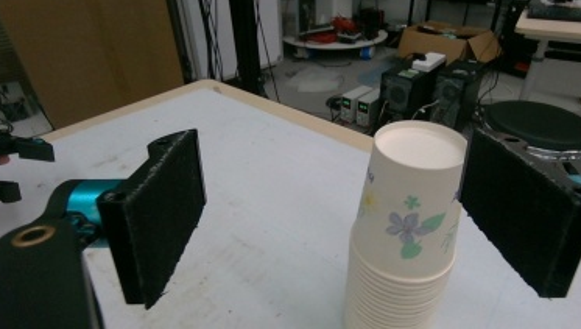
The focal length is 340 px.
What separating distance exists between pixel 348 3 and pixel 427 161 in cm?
359.2

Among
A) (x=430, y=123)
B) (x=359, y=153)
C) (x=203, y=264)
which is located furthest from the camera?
(x=359, y=153)

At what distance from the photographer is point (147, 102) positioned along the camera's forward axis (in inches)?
29.89

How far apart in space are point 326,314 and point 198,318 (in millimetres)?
114

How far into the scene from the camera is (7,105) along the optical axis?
1911mm

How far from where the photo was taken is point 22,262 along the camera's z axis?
0.196ft

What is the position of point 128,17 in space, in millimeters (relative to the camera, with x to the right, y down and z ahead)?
(-870, -789, 1856)

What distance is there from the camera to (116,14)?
5.925 feet

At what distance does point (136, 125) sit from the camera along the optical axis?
25.04 inches

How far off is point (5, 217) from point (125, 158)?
0.532 feet

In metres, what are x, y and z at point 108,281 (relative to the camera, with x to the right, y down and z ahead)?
(-0.183, 0.118, 0.346)

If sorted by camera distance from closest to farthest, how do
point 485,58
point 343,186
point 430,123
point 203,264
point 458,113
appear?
1. point 430,123
2. point 203,264
3. point 343,186
4. point 458,113
5. point 485,58

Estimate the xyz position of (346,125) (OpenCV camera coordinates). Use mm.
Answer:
(348, -240, 2078)

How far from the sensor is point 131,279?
74mm

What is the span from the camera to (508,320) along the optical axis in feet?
0.915

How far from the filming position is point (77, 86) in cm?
180.1

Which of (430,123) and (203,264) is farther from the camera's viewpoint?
(203,264)

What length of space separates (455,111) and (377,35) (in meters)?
1.840

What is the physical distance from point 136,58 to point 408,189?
211.8 cm

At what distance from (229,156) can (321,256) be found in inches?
9.51

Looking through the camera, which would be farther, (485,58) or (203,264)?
(485,58)

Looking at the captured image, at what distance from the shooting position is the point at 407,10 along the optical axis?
10.740 feet

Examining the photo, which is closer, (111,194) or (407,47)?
(111,194)
